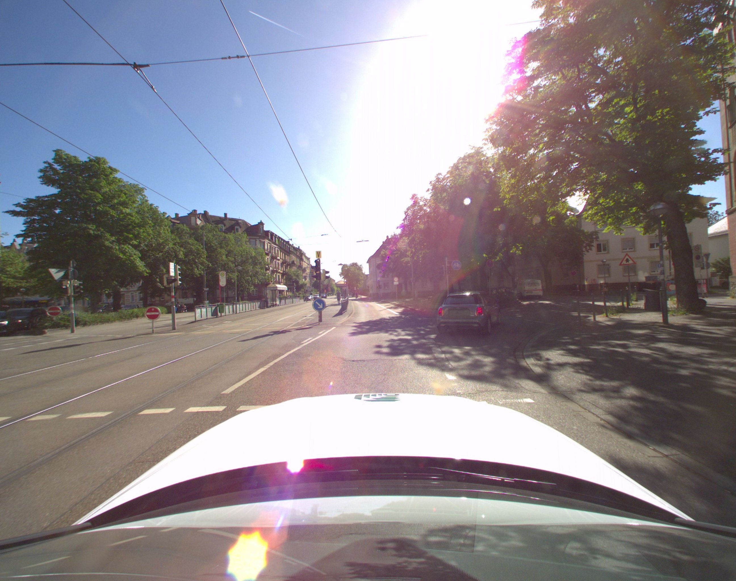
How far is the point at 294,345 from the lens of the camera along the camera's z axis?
8176 millimetres

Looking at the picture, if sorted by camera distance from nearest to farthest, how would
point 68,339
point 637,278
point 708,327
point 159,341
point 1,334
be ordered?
1. point 708,327
2. point 159,341
3. point 68,339
4. point 1,334
5. point 637,278

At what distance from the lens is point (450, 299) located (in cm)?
1036

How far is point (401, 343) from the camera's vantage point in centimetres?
794

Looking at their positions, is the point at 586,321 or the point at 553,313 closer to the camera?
the point at 586,321

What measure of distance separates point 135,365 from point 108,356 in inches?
89.1

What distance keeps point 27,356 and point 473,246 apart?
76.1 feet

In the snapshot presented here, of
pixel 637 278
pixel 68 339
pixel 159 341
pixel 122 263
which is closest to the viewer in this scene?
pixel 159 341

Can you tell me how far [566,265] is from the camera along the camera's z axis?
1309 inches

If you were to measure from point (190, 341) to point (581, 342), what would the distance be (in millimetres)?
11989

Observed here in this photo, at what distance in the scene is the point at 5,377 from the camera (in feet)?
19.8

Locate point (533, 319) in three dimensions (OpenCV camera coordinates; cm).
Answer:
(694, 132, 1190)

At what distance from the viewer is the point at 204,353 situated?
7514mm

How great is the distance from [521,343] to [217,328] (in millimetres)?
13260

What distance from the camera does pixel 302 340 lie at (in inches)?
352

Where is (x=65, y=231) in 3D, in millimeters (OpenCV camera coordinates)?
(-21754, -4001, 19449)

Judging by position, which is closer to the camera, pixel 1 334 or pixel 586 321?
pixel 586 321

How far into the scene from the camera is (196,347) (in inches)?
330

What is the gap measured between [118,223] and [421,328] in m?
25.9

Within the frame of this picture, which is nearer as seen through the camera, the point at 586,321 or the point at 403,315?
the point at 586,321

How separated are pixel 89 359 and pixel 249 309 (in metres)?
20.5

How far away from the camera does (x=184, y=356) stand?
710 centimetres

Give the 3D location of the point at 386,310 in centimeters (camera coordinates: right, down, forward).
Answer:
(108, 174, 2239)
